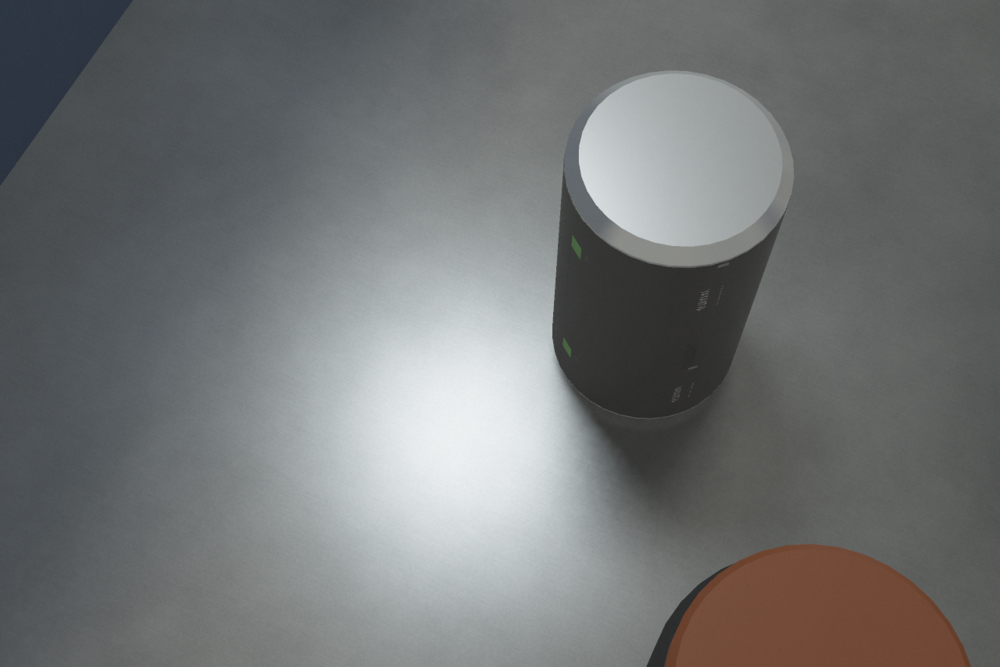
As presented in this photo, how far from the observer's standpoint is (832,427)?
494mm

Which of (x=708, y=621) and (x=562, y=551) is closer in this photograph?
(x=708, y=621)

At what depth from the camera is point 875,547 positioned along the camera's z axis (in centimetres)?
47.5

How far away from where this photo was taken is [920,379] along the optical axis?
0.501m

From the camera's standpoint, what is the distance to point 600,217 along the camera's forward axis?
1.284ft

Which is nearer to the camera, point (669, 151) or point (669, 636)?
point (669, 636)

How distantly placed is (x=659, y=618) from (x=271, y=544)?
0.133 metres

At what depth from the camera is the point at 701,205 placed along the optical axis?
1.285 feet

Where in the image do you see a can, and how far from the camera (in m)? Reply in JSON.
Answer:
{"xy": [664, 238], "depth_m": 0.387}

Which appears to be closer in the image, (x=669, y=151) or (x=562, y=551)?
(x=669, y=151)

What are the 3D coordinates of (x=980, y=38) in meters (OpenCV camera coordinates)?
(0.194, -0.119, 0.565)

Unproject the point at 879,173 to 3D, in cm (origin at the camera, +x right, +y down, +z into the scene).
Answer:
(14.6, -6.2, 53.8)

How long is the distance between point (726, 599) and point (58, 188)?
0.315 m

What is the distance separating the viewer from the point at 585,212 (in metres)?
0.394

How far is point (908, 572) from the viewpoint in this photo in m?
0.471

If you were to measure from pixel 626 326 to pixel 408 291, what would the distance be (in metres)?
0.115

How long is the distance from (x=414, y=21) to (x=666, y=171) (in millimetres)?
209

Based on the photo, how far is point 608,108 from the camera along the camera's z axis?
40.6cm
